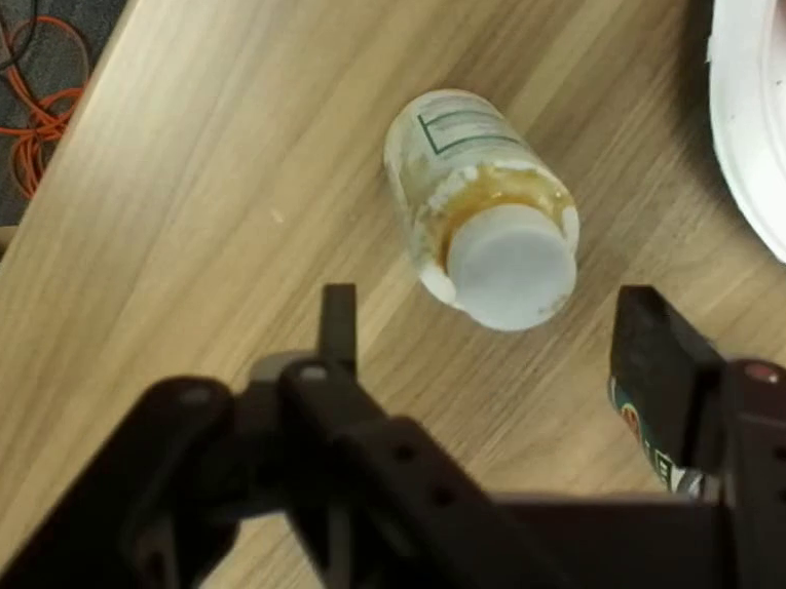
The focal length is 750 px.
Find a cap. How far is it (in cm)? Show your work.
Location: (515, 270)
Edge pixels: (464, 222), (554, 312)
Size in pixels = sqrt((554 - 464)^2 + (312 - 222)^2) = 127 px
Actual size: about 2.8 cm
Depth = focal length * actual size / size in pixels = 750 * 2.8 / 127 = 16.5 cm
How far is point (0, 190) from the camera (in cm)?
137.6
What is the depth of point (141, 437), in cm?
10.5
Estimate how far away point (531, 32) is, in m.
0.24
